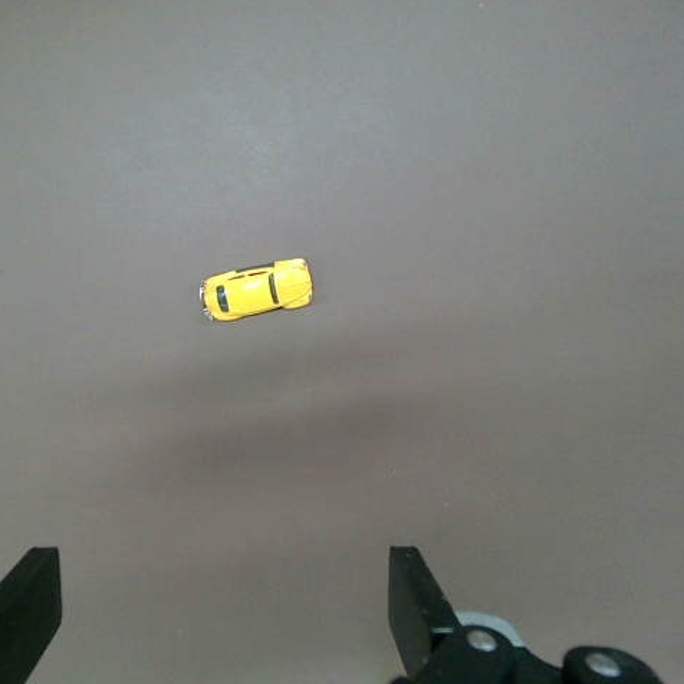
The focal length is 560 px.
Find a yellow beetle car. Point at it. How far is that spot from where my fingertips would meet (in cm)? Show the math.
Where the fingertips would meet: pixel (226, 555), depth ~ 16.4 cm
Yellow beetle car: pixel (236, 295), depth ~ 53.5 cm
Forward = object depth - fingertip depth = 53.5 - 16.4 = 37.1 cm
Right of the fingertips ~ -1.4 cm
Down from the fingertips ~ -11.0 cm
Total distance = sqrt(forward**2 + right**2 + down**2) = sqrt(37.1**2 + (-1.4)**2 + (-11.0)**2) = 38.7 cm
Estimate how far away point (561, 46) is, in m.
0.508
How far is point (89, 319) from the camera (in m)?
0.569
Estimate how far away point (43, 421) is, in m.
0.591
